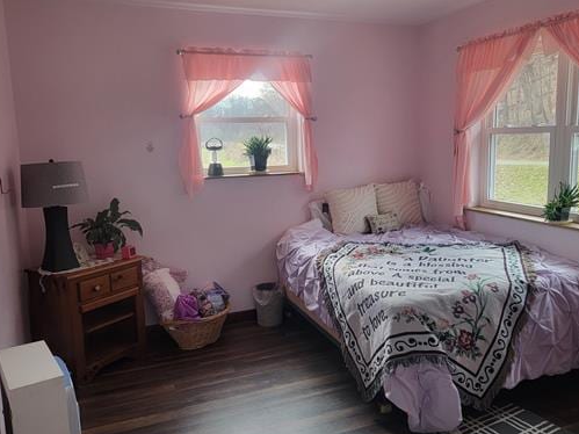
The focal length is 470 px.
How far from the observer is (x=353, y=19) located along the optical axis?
374 cm

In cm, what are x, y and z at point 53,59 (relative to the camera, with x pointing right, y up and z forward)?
(-154, 103, 314)

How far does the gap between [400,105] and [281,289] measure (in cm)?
191

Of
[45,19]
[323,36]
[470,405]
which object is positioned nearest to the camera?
[470,405]

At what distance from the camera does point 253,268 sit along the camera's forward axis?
380 centimetres

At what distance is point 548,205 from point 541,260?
0.39 meters

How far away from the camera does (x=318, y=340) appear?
337 centimetres

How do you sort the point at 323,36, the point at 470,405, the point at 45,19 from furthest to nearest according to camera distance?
1. the point at 323,36
2. the point at 45,19
3. the point at 470,405

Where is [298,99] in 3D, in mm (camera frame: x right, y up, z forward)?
(76, 931, 3665)

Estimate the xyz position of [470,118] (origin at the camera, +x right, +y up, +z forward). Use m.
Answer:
(1.36, 0.74, 3.41)

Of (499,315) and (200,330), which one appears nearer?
(499,315)

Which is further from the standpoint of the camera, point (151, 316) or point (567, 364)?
point (151, 316)

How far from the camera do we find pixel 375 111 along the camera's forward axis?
399cm

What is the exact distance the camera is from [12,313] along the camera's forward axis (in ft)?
8.61

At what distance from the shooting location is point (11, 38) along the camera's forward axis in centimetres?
305

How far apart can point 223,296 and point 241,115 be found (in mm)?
1393

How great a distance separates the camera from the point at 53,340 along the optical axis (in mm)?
2884

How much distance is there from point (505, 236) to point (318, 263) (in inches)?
54.3

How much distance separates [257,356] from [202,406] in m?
0.63

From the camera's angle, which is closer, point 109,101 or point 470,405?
point 470,405

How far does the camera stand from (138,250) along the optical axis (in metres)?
3.47

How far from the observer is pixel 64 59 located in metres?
3.16

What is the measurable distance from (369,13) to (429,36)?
65 centimetres
